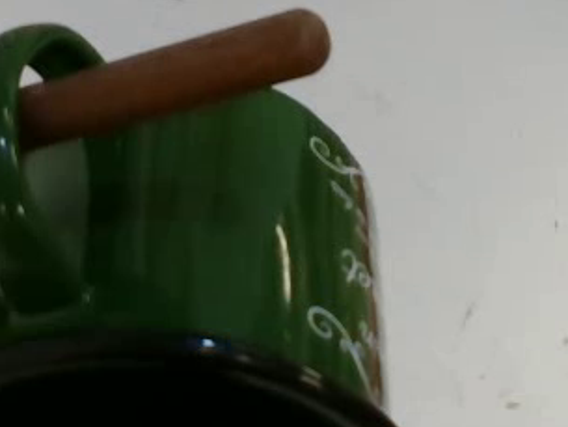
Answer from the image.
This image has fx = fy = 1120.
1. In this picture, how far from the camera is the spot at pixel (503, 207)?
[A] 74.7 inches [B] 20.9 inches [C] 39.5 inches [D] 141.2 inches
B
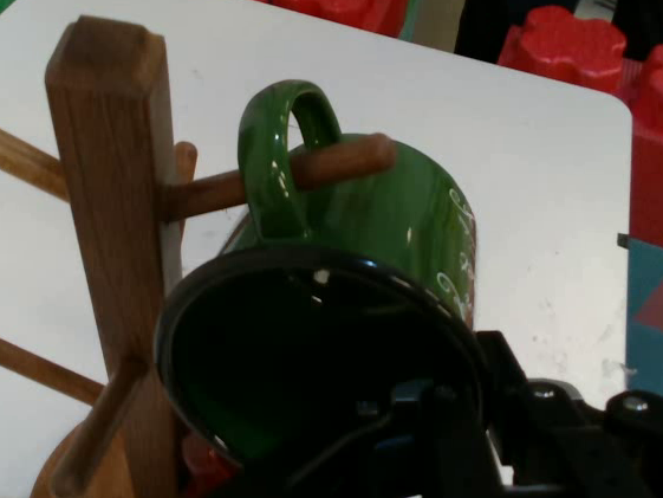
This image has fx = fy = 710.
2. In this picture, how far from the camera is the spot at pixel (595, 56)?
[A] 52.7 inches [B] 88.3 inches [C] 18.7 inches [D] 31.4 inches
D
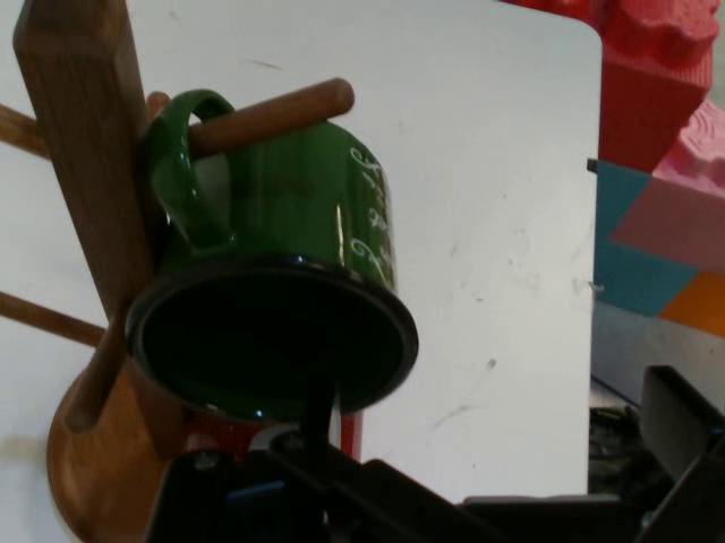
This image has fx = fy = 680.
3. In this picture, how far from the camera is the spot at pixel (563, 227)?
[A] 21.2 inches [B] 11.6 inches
A
